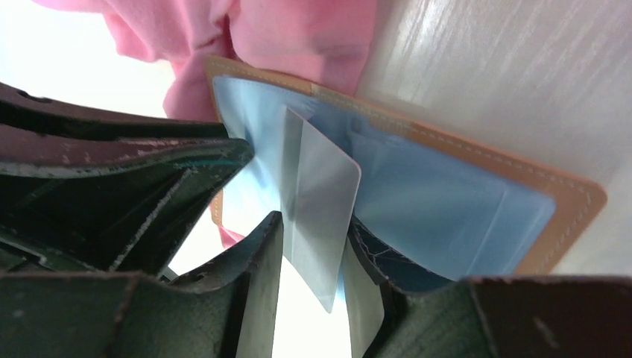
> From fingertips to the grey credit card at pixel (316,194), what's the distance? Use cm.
1.2
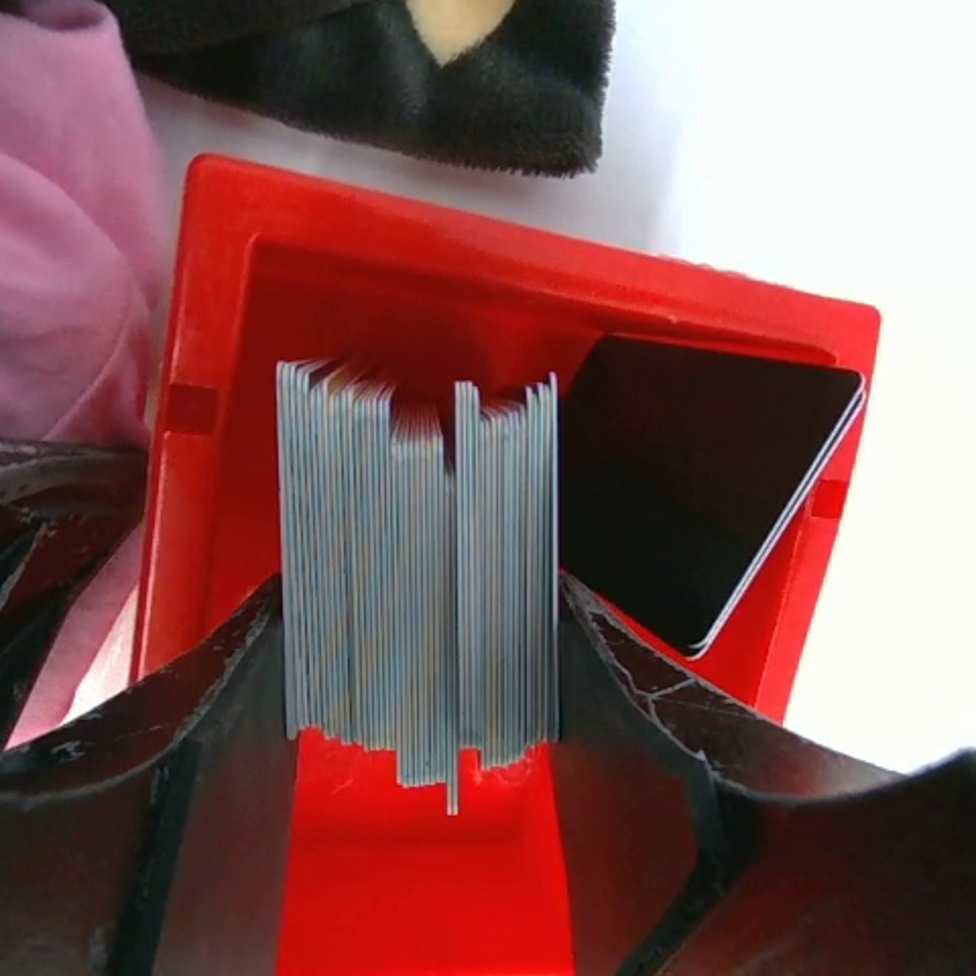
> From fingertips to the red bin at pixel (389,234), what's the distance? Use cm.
5.8
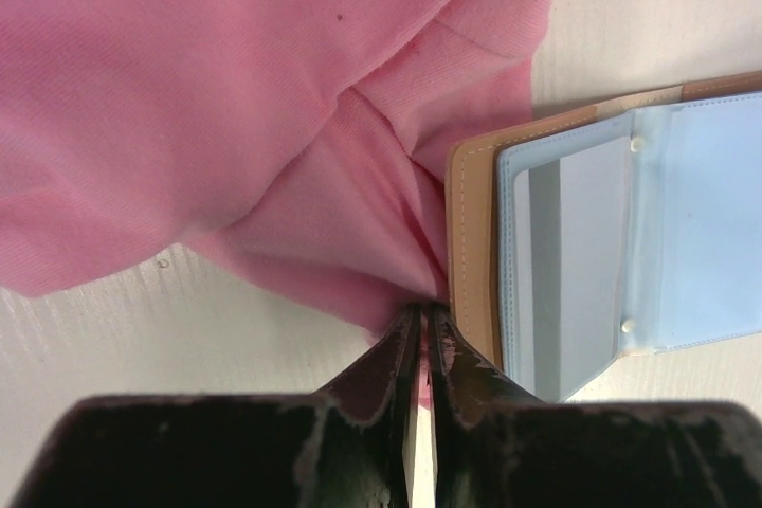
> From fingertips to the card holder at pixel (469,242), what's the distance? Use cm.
3.5
